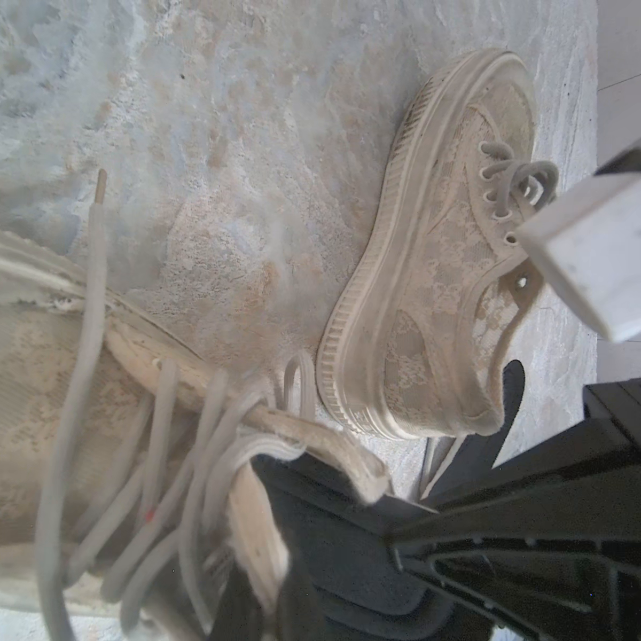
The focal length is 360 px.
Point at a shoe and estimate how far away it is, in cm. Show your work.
Position in the image: (441, 292)
Edges: (395, 438), (507, 51)
Size in pixels = sqrt((507 - 395)^2 + (438 - 51)^2) = 403 px
Actual size: about 21.6 cm
Distance from the camera = focal length * actual size / size in pixels = 360 * 21.6 / 403 = 19.3 cm
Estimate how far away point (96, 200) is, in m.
0.141
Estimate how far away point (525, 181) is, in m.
0.186
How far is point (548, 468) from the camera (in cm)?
11.8
